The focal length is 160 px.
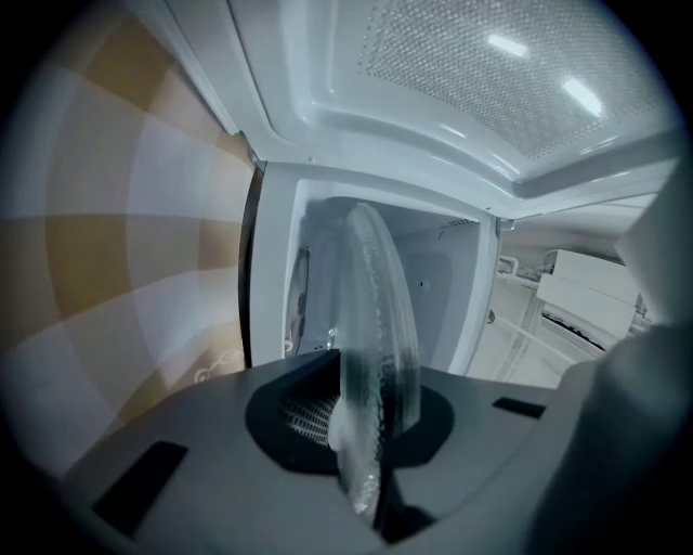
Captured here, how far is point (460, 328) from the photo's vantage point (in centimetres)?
14.6

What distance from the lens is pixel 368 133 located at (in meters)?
0.068

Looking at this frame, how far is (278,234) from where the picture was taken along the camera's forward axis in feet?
0.375

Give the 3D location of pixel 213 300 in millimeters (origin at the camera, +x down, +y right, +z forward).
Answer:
(16, -85, 87)

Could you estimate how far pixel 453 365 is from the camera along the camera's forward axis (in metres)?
0.148

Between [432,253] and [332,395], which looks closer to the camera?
[332,395]

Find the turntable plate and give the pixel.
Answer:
(375, 315)

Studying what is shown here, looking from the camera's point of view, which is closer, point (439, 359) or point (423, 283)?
point (439, 359)

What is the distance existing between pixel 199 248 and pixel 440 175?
15.2cm

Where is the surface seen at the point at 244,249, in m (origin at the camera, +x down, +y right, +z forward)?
(-0.020, -0.078, 0.112)

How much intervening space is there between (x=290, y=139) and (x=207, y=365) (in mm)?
149

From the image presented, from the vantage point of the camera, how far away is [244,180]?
9.2cm

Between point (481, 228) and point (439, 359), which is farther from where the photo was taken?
point (439, 359)

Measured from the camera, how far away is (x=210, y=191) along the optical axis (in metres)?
0.067

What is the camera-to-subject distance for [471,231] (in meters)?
0.143

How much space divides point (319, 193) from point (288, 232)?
5.1cm

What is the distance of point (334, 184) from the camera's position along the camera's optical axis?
0.387 feet

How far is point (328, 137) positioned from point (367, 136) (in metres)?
0.021
